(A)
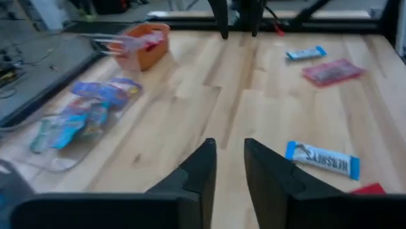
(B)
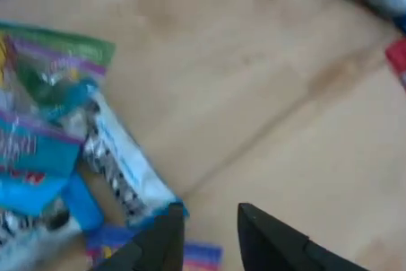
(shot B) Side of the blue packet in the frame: left.
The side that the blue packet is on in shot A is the right.
